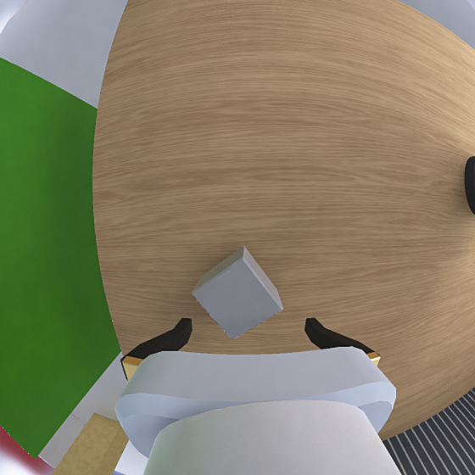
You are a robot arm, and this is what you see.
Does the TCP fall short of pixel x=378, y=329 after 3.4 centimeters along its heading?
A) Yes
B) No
A

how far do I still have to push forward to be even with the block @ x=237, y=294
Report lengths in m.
0.015 meters

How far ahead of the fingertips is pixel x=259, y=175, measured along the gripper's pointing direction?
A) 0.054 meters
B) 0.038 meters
A

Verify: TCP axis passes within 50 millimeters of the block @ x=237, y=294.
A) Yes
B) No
A

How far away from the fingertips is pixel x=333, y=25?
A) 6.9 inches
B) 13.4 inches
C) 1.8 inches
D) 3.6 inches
B

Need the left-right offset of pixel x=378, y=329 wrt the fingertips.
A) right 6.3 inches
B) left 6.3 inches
A

